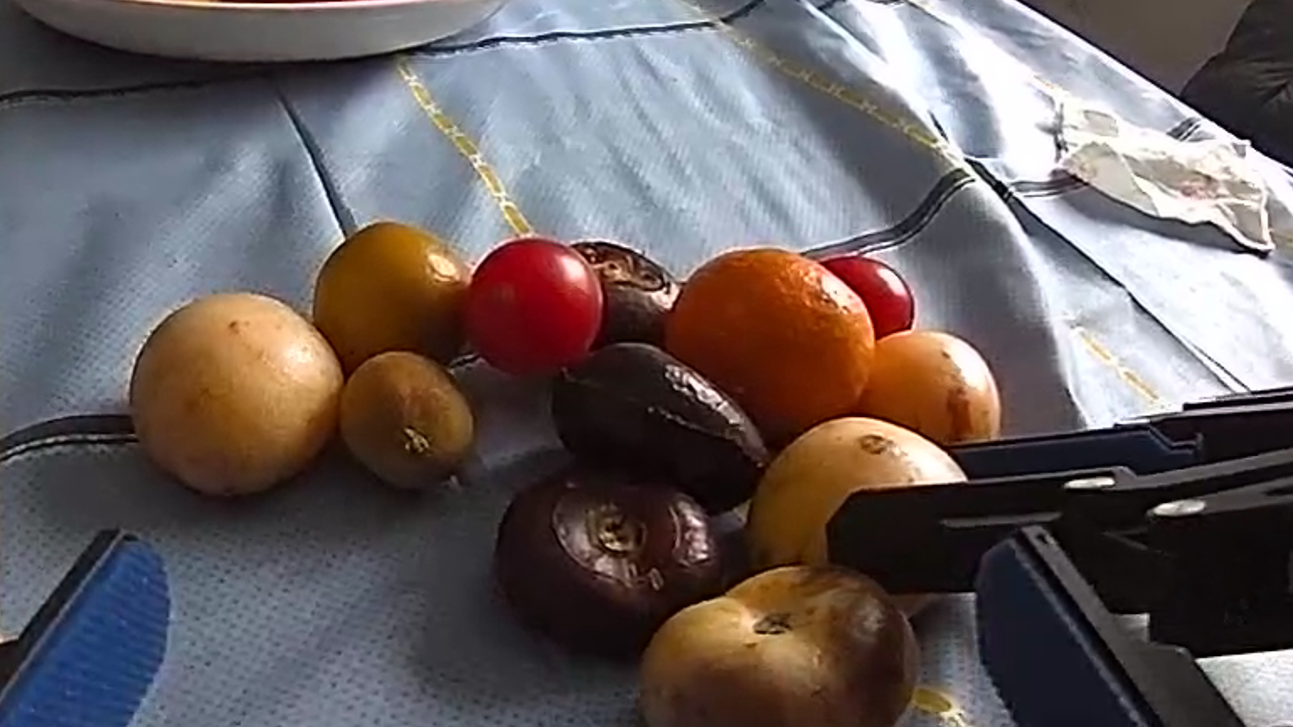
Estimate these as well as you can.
- Would a gripper nudging the brownish fruit seen at (401,408) straight to the image's closest side edge push it left or right?
= left
- Taking the top-left corner as the origin, which would have the maximum y pixel coordinate, the brownish fruit seen at (401,408) or the round tan fruit seen at (785,680)?
= the round tan fruit
- Asked to hand over the right-hand one of the two as seen in the picture, which would you give, the round tan fruit seen at (785,680) or the brownish fruit seen at (401,408)?
= the round tan fruit
- After applying np.flipud to the image, which would appear higher, the brownish fruit seen at (401,408) or the round tan fruit seen at (785,680)?
= the round tan fruit
